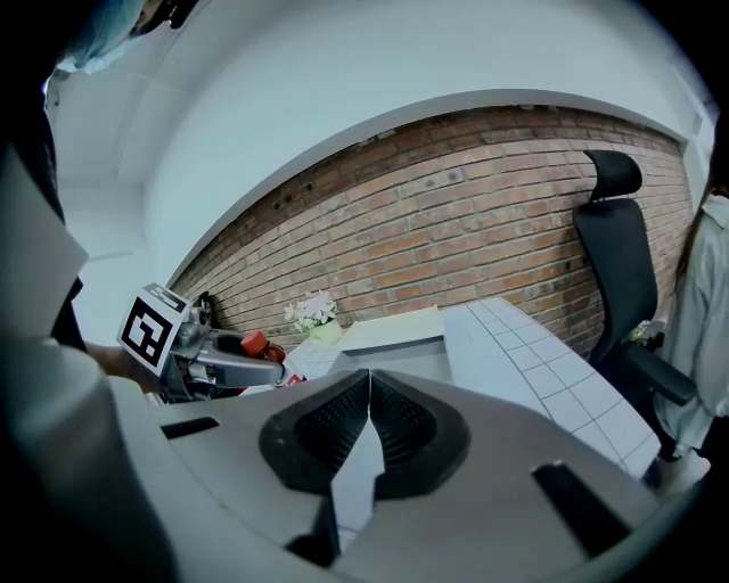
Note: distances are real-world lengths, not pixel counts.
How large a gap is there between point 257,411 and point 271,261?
868mm

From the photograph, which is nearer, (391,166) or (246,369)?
(246,369)

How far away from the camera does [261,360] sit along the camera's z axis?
17.4 centimetres

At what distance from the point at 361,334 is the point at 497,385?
0.314 meters

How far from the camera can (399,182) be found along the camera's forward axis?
1.818ft

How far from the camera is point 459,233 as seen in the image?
0.537 metres

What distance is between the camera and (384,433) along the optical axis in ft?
0.295

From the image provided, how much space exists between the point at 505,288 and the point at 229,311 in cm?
153.3

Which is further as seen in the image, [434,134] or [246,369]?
[434,134]

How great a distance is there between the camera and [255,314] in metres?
0.913

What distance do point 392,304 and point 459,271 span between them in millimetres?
277

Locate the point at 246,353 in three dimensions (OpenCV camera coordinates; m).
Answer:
(-0.155, 0.085, 0.189)

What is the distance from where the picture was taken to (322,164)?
61.2 centimetres

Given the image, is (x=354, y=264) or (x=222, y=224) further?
(x=222, y=224)

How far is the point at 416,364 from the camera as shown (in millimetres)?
354

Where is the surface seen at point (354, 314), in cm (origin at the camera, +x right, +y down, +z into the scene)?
(-5.0, 11.3, 71.8)

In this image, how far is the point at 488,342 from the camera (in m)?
0.337

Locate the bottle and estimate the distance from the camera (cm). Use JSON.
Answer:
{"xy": [254, 343], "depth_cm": 18.8}
